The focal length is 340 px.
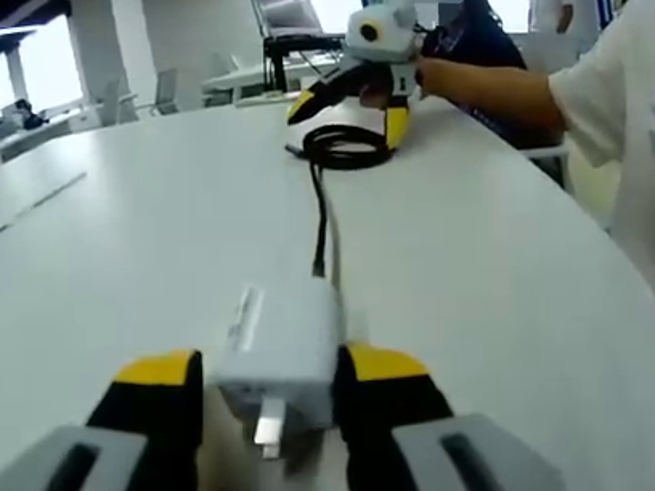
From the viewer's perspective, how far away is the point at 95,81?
3.175 m

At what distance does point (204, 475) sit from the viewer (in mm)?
90

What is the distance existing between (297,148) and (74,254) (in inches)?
10.53

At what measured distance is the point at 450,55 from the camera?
0.832 m

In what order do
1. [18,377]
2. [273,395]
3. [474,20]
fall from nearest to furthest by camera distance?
[273,395], [18,377], [474,20]

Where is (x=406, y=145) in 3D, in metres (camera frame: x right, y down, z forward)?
(0.090, -0.106, 0.353)

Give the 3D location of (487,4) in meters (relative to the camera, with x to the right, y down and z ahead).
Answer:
(0.503, -0.643, 0.705)

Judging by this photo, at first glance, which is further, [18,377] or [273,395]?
[18,377]

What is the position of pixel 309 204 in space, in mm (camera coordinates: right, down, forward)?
(-14, -31, 255)

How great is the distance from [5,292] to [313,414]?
24.2cm

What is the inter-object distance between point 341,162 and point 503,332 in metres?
0.215

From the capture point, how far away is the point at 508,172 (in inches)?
10.61

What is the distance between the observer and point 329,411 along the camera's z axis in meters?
0.095

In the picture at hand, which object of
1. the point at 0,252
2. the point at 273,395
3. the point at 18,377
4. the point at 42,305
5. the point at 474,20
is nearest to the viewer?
the point at 273,395

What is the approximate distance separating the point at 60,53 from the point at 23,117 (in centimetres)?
300.1

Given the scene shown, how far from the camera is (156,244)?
0.221 metres

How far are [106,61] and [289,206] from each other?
442.8 cm

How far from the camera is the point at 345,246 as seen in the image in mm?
204

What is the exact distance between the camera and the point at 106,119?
2.105 meters

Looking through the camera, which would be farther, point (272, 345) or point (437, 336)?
point (437, 336)

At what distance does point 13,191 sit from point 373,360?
1.996 ft

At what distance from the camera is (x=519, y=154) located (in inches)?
11.87

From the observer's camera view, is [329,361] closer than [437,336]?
Yes
